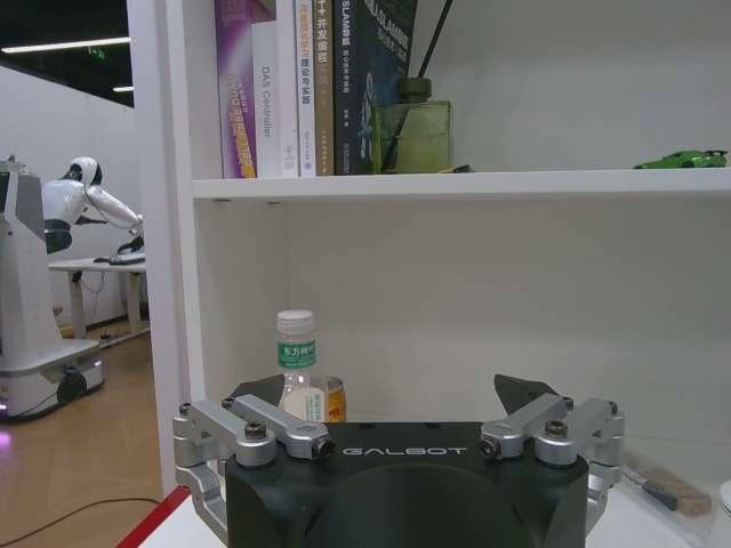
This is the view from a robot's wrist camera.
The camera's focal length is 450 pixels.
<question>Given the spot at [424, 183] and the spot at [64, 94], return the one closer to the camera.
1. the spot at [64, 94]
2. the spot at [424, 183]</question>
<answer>2. the spot at [424, 183]</answer>
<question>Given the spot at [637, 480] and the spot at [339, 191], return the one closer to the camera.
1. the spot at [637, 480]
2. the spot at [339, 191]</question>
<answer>2. the spot at [339, 191]</answer>
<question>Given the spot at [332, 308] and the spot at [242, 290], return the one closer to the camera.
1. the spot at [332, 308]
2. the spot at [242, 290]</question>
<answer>2. the spot at [242, 290]</answer>
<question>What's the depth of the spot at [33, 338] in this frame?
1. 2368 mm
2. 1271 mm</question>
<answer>1. 2368 mm</answer>
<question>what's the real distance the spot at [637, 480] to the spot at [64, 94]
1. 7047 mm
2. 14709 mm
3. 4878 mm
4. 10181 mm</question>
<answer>3. 4878 mm</answer>
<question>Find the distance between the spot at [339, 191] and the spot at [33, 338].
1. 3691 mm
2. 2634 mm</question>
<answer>2. 2634 mm</answer>
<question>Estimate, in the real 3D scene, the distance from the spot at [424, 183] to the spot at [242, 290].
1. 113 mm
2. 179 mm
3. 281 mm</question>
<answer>3. 281 mm</answer>
